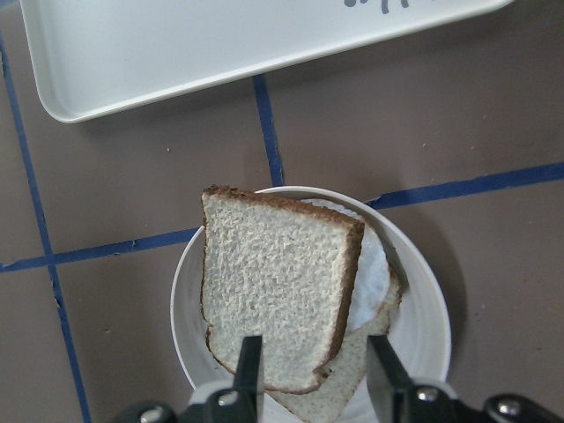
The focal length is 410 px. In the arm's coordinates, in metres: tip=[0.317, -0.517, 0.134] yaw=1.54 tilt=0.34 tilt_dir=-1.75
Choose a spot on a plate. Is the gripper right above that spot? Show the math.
Plate: pixel (419, 330)
Going straight down, the gripper lands at: (355, 295)
Error right in the picture: about 0.037 m
Error up in the picture: about -0.029 m
Picture right, in the arm's axes = (cos(yaw), sin(yaw)) = (cos(1.54), sin(1.54)) = (0.031, 1.000)
Picture up, in the arm's axes = (-sin(yaw), cos(yaw)) = (-1.000, 0.031)
Move = error right * picture right + error up * picture up = 0.037 * (0.031, 1.000) + (-0.029) * (-1.000, 0.031) = (0.030, 0.036) m
Target = tip + move = (0.317, -0.517) + (0.030, 0.036) = (0.347, -0.481) m
Length of the move = sqrt(0.030^2 + 0.036^2) = 0.047 m
Lined up (within 0.02 m)? 0.047 >= 0.02, so no
